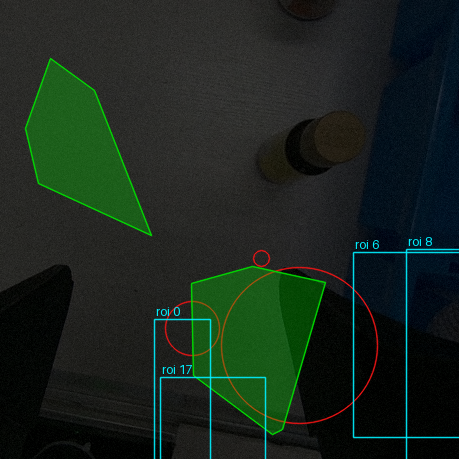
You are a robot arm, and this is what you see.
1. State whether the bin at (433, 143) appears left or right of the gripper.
In this image, the bin at (433, 143) sits on the gripper's right.
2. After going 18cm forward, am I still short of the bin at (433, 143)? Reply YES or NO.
NO
